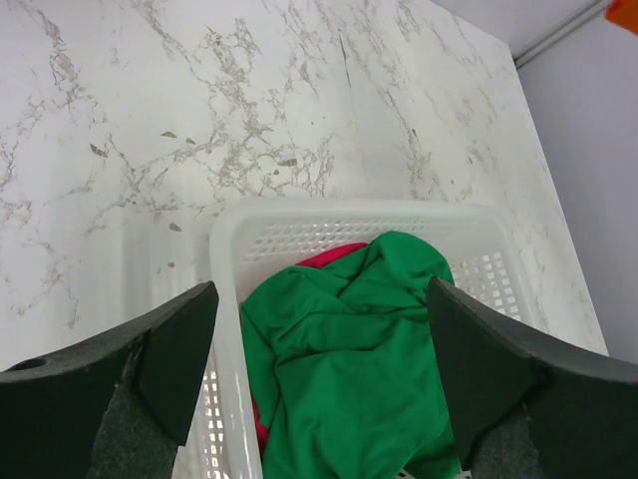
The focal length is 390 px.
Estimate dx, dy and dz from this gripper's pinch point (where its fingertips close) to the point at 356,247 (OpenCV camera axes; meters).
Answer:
(0.032, -0.012, 0.219)

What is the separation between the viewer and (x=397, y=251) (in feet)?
1.204

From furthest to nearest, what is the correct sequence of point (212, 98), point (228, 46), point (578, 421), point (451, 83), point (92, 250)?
1. point (451, 83)
2. point (228, 46)
3. point (212, 98)
4. point (92, 250)
5. point (578, 421)

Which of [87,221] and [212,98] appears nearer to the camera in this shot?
[87,221]

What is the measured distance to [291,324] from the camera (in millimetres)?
314

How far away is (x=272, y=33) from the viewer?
47.8 centimetres

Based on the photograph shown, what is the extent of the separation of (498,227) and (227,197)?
0.295 m

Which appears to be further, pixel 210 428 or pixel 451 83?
pixel 451 83

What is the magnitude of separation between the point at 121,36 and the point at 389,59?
1.263 ft

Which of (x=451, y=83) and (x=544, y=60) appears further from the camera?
(x=544, y=60)

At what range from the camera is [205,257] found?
1.139 ft

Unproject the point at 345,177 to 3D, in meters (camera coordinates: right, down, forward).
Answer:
(0.026, -0.078, 0.473)

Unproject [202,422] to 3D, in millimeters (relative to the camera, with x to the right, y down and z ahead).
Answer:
(-96, 144, 308)

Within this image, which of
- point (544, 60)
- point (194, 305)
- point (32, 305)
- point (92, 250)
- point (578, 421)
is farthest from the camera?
point (544, 60)

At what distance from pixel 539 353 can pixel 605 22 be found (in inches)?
39.48

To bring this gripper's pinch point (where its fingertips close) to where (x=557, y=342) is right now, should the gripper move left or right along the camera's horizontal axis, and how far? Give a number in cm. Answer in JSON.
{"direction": "right", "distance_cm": 5.4}

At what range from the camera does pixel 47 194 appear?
11.57 inches

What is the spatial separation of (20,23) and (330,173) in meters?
0.311

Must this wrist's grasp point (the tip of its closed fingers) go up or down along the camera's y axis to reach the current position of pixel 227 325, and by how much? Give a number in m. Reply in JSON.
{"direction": "down", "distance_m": 0.035}

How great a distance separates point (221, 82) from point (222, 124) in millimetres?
51

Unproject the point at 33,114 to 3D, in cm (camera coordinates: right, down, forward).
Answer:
(-23.0, -10.0, 30.5)

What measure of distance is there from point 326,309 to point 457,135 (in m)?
0.443

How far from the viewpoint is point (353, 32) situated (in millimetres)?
571

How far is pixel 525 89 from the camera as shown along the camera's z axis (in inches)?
36.19

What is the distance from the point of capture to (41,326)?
268 mm

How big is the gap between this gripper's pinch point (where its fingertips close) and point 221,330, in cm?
12.0

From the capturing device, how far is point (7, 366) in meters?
0.252
